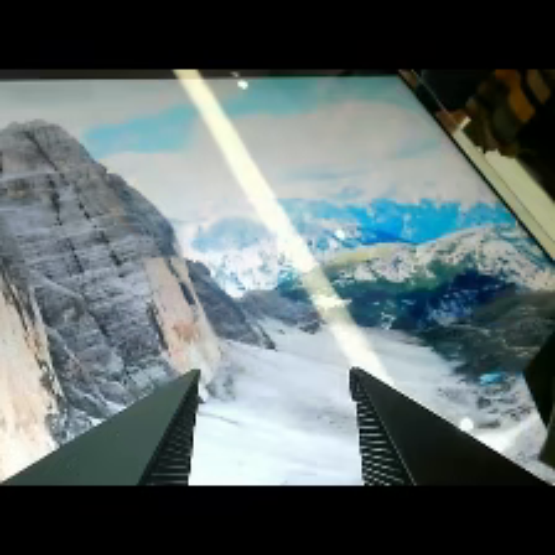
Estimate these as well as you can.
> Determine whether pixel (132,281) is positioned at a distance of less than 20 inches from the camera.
no
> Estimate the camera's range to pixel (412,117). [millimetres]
1073 millimetres
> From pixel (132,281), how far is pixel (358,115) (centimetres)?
54.8 centimetres
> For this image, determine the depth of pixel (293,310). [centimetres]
73.2 centimetres
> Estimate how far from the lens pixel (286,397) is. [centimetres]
65.7 centimetres
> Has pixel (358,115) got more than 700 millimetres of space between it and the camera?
yes
